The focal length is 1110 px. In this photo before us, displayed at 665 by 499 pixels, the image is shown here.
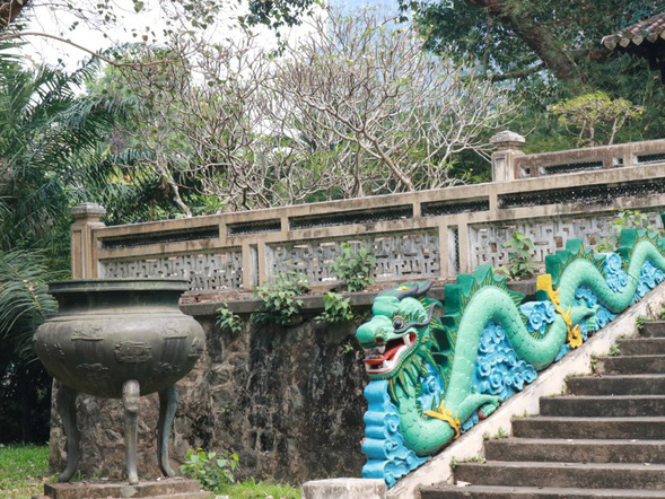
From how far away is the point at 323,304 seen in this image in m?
10.1

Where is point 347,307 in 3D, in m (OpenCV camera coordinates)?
(0.13, 0.52, 9.85)

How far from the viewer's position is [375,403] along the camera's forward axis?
253 inches

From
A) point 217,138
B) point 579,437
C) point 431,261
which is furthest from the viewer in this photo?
point 217,138

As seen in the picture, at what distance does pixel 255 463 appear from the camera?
1045 centimetres

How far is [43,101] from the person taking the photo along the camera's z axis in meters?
16.2

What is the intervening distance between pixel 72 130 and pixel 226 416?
672 cm

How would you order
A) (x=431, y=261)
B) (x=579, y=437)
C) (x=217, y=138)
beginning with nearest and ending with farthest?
(x=579, y=437) < (x=431, y=261) < (x=217, y=138)

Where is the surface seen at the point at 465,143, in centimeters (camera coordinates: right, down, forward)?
(205, -163, 1709)

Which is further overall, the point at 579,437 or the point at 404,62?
the point at 404,62

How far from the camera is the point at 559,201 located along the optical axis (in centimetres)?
928

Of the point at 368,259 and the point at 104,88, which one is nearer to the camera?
the point at 368,259

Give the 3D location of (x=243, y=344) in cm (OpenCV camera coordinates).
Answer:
(-87, 93, 1084)

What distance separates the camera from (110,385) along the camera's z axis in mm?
8506

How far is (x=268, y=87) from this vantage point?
16657 mm

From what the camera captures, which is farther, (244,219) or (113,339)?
(244,219)

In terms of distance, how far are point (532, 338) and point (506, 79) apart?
15.0 m

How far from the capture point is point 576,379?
25.0 feet

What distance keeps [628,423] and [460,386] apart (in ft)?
3.55

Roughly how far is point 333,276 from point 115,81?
6.80m

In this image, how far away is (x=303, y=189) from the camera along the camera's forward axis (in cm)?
1670

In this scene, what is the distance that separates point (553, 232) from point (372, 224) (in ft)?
5.49

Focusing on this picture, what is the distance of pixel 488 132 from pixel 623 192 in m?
11.1
